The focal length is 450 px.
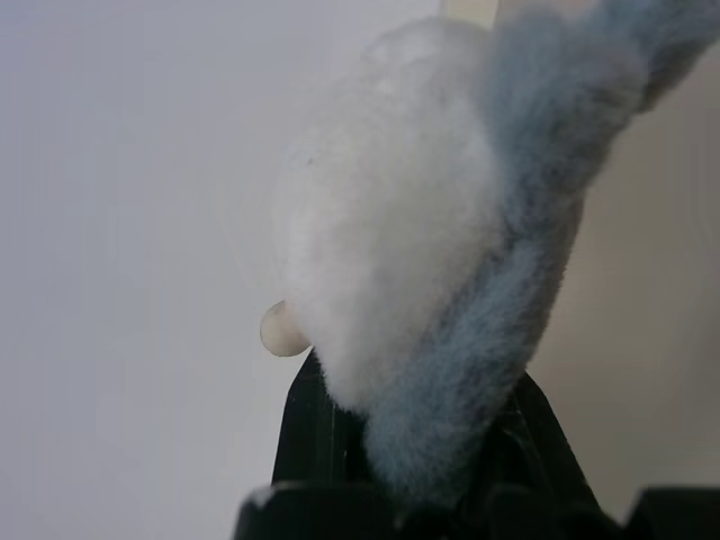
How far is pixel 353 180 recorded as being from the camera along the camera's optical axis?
0.209 feet

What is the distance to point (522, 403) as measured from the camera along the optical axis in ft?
0.220

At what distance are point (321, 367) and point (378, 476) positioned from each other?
1.8 centimetres

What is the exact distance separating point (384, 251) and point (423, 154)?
15mm

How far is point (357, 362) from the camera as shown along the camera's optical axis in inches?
2.44

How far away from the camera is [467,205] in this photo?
0.191 ft

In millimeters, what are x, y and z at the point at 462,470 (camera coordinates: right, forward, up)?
(14, 60, -27)

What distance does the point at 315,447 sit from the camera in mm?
60

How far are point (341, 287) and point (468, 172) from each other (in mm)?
23

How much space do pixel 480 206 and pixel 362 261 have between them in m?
0.017

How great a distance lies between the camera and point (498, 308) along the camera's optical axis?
57 millimetres

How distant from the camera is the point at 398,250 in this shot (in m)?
0.060

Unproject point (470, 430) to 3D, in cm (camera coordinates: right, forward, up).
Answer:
(1.5, 5.9, -2.1)

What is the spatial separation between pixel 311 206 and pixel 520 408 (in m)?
0.043

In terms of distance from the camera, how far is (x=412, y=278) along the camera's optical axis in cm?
5.9

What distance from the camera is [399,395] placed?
6.0 cm

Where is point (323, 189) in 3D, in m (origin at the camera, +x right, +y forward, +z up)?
(-0.005, 0.065, 0.012)
